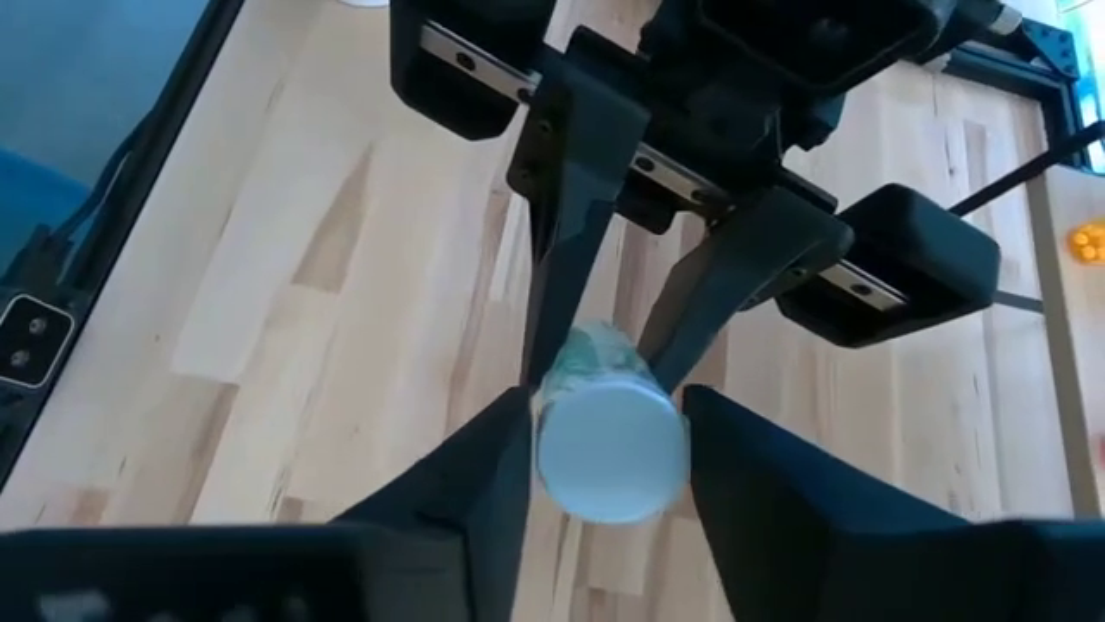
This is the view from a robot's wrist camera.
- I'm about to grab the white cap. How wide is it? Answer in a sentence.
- The true width of the white cap is 2.6 cm.
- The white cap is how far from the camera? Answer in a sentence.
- Along the camera's viewing axis, the white cap is 9.6 cm out.
